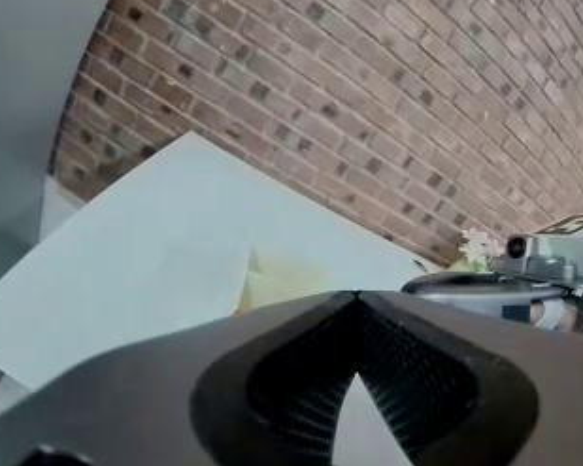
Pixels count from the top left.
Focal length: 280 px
The depth of the point at [308, 204] is 75 cm.
Comparing the point at [187, 233] with the point at [110, 29], the nearer to the camera is the point at [187, 233].
The actual distance between the point at [110, 29] and the point at [523, 100] is close to 116 cm.
